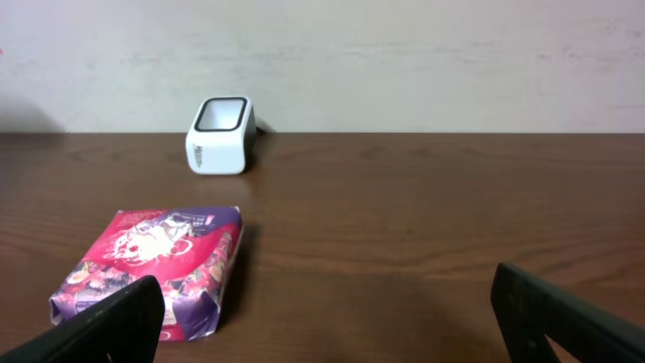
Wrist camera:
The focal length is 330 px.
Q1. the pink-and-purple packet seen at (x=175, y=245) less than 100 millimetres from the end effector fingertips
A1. No.

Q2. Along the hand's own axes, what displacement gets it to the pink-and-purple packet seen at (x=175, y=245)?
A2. 125 millimetres to the left, then 97 millimetres down, then 160 millimetres forward.

